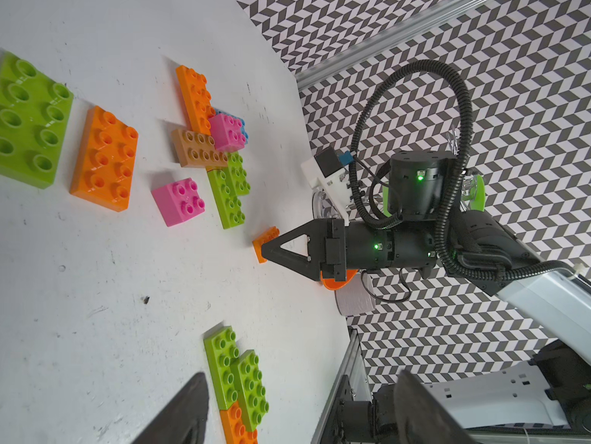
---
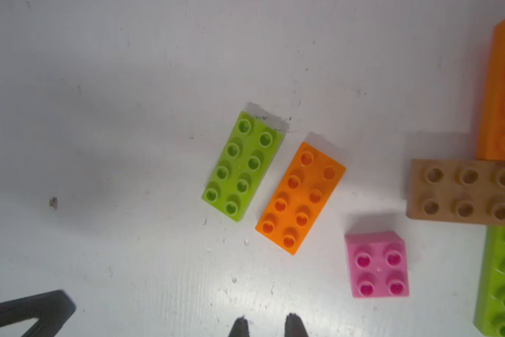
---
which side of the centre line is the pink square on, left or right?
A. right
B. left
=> A. right
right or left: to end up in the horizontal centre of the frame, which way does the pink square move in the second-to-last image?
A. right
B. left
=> A. right
